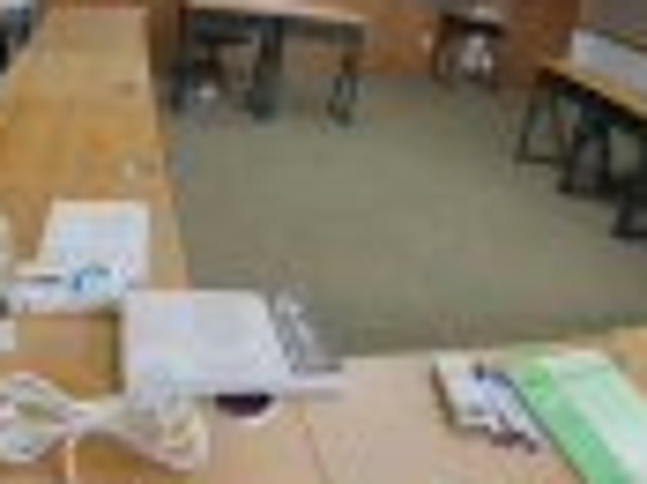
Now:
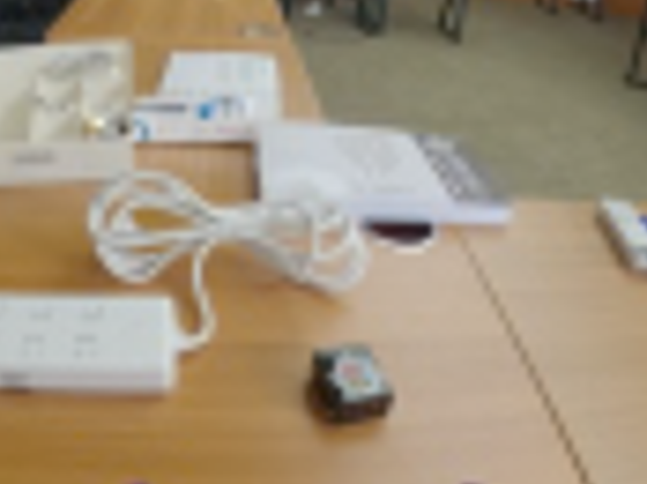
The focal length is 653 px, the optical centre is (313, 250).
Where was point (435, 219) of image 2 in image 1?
[275, 389]
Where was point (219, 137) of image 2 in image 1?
[89, 308]
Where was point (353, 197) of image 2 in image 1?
[201, 376]
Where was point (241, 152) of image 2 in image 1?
[108, 323]
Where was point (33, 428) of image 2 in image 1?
out of view
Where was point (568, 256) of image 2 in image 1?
[397, 416]
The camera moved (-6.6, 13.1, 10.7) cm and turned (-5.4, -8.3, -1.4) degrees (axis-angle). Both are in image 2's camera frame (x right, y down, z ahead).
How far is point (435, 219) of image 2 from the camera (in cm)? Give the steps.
Same point in image 1: (275, 389)
Lens distortion: small
Corrected for the turn = (275, 389) rotated by (5.4, 8.3, 1.4) degrees = (367, 326)
Disparity in y = 326 - 219 = 107 px
Pixels from centre = 326 - 250 = 76 px
Depth = (focal length · move down - pixels from centre · move ahead) / disparity = (653 · 13.1 - 76 · 10.7) / 107 = (8554.3 - 813.2) / 107 = 7741.1 / 107 = 72.3 cm
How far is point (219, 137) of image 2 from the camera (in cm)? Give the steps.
Same point in image 1: (89, 308)
Lens distortion: too large to triangulate
Depth by eye ≈ 81.1 cm
